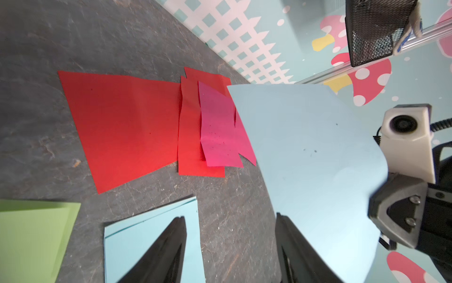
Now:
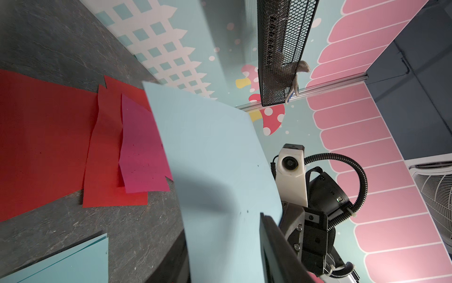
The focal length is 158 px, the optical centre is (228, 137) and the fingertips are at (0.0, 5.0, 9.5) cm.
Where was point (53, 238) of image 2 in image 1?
[163, 194]
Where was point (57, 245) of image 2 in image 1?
[166, 199]
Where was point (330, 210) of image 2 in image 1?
out of view
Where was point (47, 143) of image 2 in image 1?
[153, 126]
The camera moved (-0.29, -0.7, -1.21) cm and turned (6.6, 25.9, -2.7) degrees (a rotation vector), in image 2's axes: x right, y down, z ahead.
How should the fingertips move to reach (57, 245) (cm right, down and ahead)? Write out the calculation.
Match in image 1: (166, 199)
Lens distortion: small, but non-square pixels can throw off triangulation
Estimated depth ≈ 19.4 cm
Right of the camera ≈ -21.1 cm
Down from the camera ≈ 12.4 cm
From the fingertips = (right, down, depth) - fingertips = (-21.1, 12.4, 19.4) - (0.0, 5.0, 9.5) = (-21.1, 7.4, 9.9) cm
Between the fingers? no
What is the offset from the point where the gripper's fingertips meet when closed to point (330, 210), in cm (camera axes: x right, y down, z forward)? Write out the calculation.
Match in image 1: out of view, so can't triangulate
Estimated depth ≈ 26.6 cm
Right of the camera ≈ 17.2 cm
Down from the camera ≈ 11.5 cm
From the fingertips = (right, down, depth) - fingertips = (17.2, 11.5, 26.6) - (0.0, 5.0, 9.5) = (17.2, 6.5, 17.1) cm
Between the fingers? no
